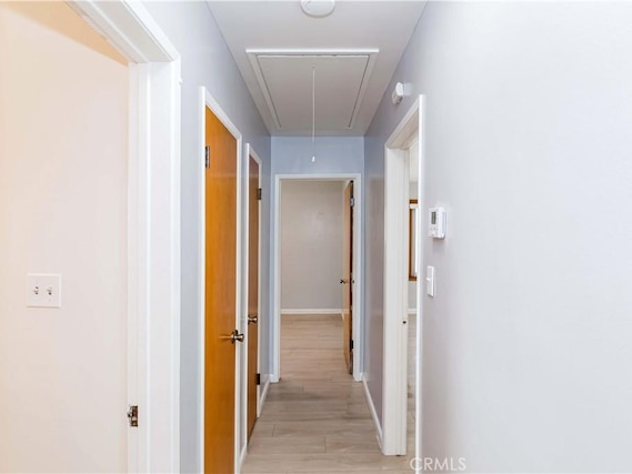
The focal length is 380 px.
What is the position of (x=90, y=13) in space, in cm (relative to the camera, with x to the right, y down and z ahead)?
(-53, -52, 90)

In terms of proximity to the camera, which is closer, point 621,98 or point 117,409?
point 621,98

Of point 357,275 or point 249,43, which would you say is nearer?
point 249,43

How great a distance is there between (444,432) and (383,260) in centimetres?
139

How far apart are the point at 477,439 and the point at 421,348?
1.80ft

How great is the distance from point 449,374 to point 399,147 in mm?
1550

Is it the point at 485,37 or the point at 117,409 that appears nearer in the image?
the point at 485,37

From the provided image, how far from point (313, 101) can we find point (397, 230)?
1111 millimetres

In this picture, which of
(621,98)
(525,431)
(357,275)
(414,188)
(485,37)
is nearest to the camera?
(621,98)

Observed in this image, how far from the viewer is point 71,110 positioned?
48.6 inches

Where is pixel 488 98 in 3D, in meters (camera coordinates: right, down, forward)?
(0.47, -0.38, 1.05)

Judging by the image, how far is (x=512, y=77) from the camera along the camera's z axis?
0.92 metres

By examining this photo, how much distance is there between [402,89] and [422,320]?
1.17 m

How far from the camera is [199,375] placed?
4.96 ft

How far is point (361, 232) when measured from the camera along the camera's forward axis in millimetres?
3765

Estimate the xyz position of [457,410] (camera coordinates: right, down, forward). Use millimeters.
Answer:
(472, 579, 1279)

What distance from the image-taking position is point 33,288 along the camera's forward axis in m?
1.24

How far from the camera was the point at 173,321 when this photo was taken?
1.21 m

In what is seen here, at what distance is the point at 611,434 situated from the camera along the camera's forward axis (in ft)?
2.04

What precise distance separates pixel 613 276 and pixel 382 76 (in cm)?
202

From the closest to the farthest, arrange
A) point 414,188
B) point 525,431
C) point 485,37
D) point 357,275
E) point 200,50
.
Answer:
point 525,431 → point 485,37 → point 200,50 → point 357,275 → point 414,188

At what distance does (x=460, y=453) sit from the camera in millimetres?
1253

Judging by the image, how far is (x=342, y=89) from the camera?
254 centimetres
